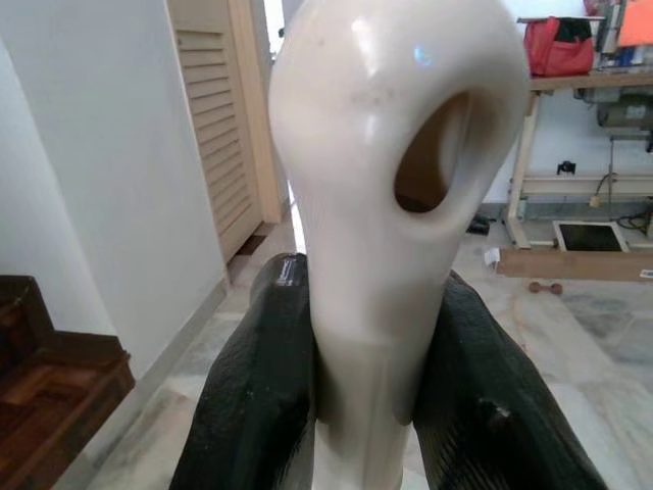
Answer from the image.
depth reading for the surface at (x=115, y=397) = 39.0 in
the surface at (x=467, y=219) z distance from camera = 2.4 in
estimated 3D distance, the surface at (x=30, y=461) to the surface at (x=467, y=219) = 40.1 in
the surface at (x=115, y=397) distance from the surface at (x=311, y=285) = 43.8 in
